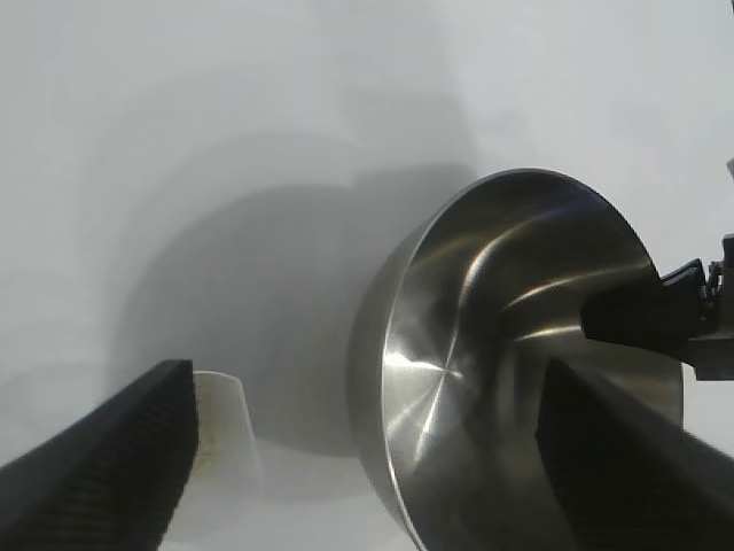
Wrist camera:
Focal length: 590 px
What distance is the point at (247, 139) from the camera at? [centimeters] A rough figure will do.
37 centimeters.
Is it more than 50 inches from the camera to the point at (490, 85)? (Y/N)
N.
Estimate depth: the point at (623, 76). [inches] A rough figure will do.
21 inches.
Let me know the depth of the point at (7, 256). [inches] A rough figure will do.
12 inches.
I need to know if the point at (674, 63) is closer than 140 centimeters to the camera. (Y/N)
Y.
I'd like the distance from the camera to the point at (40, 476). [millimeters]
77 millimeters.
